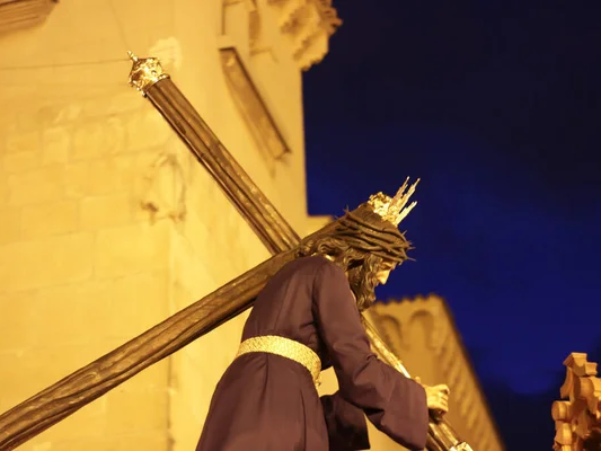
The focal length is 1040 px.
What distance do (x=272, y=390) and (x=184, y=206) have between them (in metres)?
2.85

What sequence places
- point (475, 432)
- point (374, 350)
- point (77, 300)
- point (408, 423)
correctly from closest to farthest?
1. point (408, 423)
2. point (374, 350)
3. point (77, 300)
4. point (475, 432)

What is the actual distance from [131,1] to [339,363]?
3844mm

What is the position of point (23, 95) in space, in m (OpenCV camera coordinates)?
(-1.60, -0.75, 6.00)

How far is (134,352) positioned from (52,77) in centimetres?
329

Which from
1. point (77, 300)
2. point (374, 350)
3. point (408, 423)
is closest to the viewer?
point (408, 423)

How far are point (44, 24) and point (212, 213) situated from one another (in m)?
1.54

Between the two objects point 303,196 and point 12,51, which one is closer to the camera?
point 12,51

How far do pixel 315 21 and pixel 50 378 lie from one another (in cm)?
473

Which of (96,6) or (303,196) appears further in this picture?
(303,196)

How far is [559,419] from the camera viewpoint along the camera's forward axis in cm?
390

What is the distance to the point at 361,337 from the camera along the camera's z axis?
9.29 feet

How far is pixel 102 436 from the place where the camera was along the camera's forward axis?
194 inches

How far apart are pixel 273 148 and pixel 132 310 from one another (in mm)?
2516

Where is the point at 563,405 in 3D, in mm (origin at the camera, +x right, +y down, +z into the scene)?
(982, 672, 3907)

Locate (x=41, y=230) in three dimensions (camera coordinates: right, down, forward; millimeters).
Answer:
(-1403, 27, 5623)

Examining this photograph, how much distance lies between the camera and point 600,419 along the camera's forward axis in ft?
11.6

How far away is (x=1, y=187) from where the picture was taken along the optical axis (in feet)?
19.1

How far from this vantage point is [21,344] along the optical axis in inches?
209

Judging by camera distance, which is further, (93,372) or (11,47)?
(11,47)

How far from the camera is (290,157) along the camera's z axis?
8.09 m

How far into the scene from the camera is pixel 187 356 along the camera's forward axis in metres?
5.19

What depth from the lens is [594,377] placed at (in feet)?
12.1
